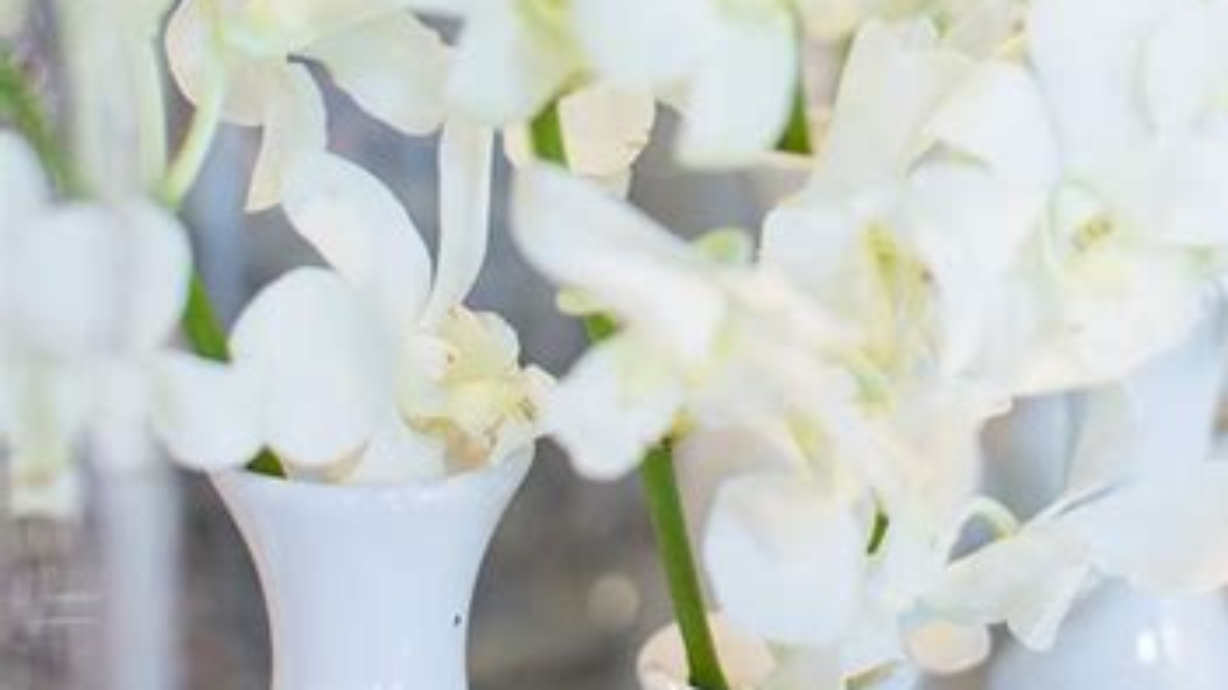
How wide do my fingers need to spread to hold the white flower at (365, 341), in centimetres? 5.4 cm.
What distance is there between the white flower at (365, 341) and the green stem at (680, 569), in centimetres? 6.4 cm.
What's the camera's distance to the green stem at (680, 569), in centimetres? 62.1 cm.
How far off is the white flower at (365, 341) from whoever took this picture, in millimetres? 589 mm.
